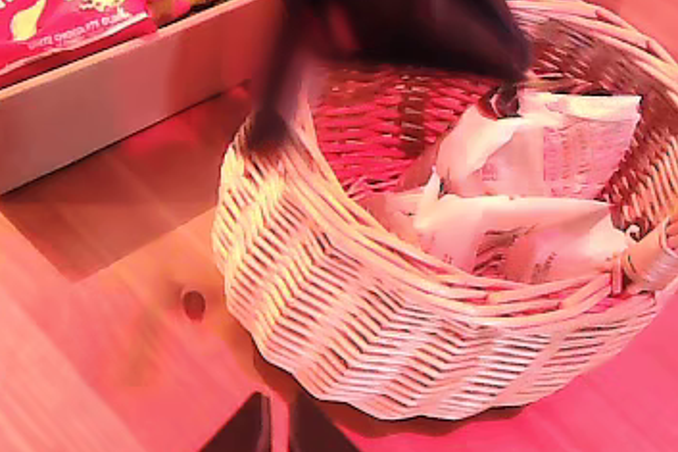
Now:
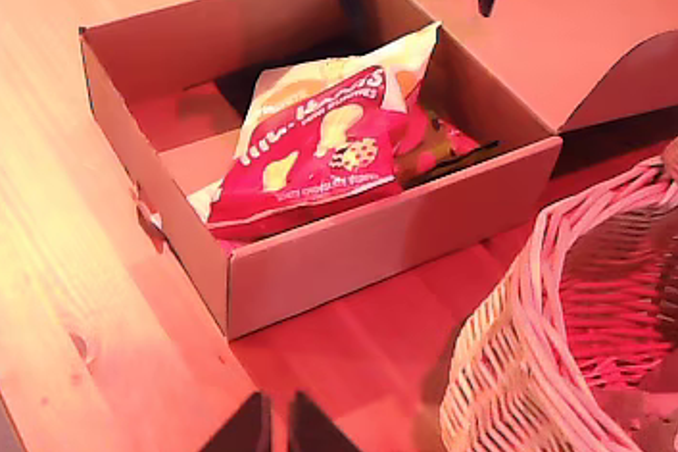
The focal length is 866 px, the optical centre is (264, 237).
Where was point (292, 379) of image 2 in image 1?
[65, 228]
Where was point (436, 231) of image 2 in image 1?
[196, 73]
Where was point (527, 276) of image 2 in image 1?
hidden
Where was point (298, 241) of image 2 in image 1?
[55, 82]
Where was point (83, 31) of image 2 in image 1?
out of view
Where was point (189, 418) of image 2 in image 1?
out of view
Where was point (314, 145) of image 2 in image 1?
out of view
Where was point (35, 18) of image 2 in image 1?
out of view
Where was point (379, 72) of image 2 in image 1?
out of view
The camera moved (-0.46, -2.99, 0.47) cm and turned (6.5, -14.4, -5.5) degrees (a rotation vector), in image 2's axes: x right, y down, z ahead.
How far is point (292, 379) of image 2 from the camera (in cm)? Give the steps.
Same point in image 1: (65, 228)
Lens distortion: small
With the camera's turn undone = (65, 228) rotated by (-6.5, 14.4, 5.5) degrees = (283, 318)
Disparity in y = 318 − 379 = -61 px
Pixels from centre = 318 − 237 = 81 px
Depth = (focal length × move down − pixels from centre × move ahead) / disparity = (866 × (-2.99) − 81 × 0.47) / (-61) = (-2589.34 − 38.07) / (-61) = -2627.41 / (-61) = 43.1 cm
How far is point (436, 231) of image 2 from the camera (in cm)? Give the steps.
Same point in image 1: (196, 73)
Lens distortion: small
With the camera's turn undone = (196, 73) rotated by (-6.5, 14.4, 5.5) degrees = (426, 177)
Disparity in y = 177 − 231 = -54 px
Pixels from centre = 177 − 237 = -60 px
Depth = (focal length × move down − pixels from centre × move ahead) / disparity = (866 × (-2.99) − (-60) × 0.47) / (-54) = (-2589.34 − (-28.2)) / (-54) = -2561.14 / (-54) = 47.4 cm
